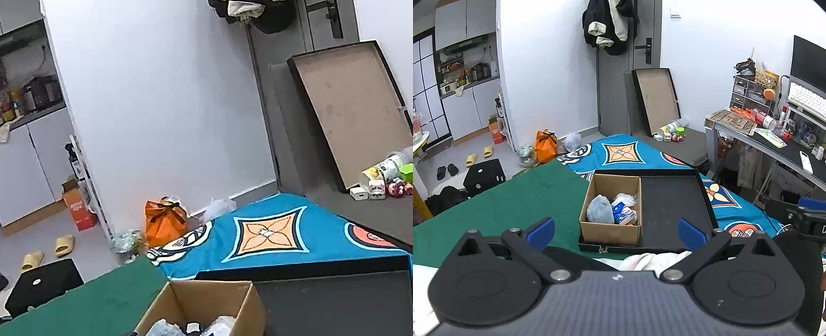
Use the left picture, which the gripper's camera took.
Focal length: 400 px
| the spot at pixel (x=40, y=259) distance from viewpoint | 2.0 meters |
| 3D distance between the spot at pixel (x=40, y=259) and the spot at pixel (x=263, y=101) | 1.4 meters |
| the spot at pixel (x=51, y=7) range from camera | 1.5 meters |
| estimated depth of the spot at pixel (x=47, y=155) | 2.6 meters |
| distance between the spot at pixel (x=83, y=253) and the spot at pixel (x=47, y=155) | 0.9 meters |
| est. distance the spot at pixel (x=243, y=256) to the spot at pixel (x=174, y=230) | 0.9 meters |
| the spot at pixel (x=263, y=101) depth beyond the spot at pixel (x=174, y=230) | 0.3 meters |
